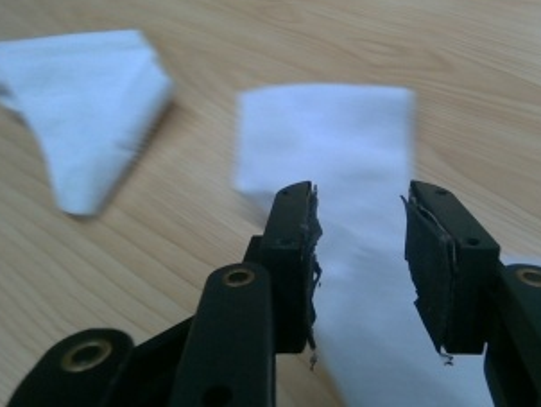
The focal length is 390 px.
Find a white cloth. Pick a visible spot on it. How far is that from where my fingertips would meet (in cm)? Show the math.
Where the fingertips would meet: at (357, 214), depth: about 11.2 cm
White cloth: at (83, 83), depth: about 22.3 cm
Forward = object depth - fingertip depth = 22.3 - 11.2 = 11.1 cm
Right of the fingertips: about -15.0 cm
Down from the fingertips: about -6.9 cm
Distance = sqrt(forward^2 + right^2 + down^2) = sqrt(11.1^2 + (-15.0)^2 + (-6.9)^2) = 19.9 cm
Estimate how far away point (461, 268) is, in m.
0.07
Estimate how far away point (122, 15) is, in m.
0.28
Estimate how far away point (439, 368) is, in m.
0.15
